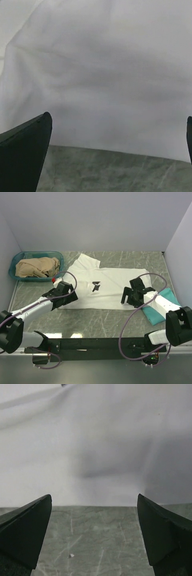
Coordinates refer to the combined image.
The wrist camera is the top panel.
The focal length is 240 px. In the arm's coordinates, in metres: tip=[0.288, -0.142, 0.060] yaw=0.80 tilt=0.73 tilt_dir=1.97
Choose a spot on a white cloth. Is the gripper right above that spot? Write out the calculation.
White cloth: pixel (164, 55)
Spot straight below the gripper: (101, 101)
Offset right in the picture ≈ 0.054 m
Offset up in the picture ≈ 0.037 m
Picture right, in the arm's axes = (cos(yaw), sin(yaw)) = (cos(0.80), sin(0.80)) = (0.697, 0.717)
Picture up, in the arm's axes = (-sin(yaw), cos(yaw)) = (-0.717, 0.697)
Move = offset right × picture right + offset up × picture up = 0.054 × (0.697, 0.717) + 0.037 × (-0.717, 0.697) = (0.011, 0.065) m
New position = tip + move = (0.288, -0.142) + (0.011, 0.065) = (0.299, -0.077) m
Length of the move = √(0.011² + 0.065²) = 0.066 m
Lined up (within 0.02 m)? 0.066 ≥ 0.02, so no
